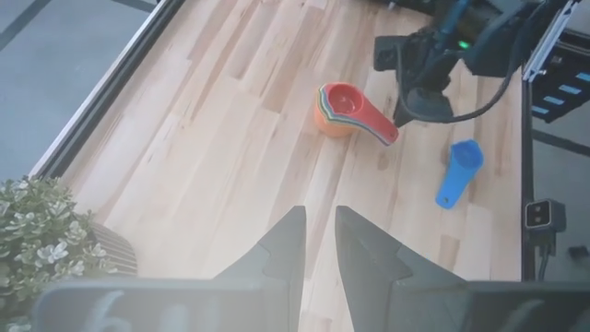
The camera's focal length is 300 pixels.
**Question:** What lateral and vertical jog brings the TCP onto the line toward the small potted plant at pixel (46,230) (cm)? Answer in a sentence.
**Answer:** Lining up the fingers on the small potted plant at pixel (46,230) means moving them 22.3 cm left and 7.9 cm down.

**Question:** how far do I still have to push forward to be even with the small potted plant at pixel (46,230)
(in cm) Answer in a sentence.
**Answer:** Projected onto the approach axis, the distance from the fingertips to the small potted plant at pixel (46,230) comes to 12.0 cm.

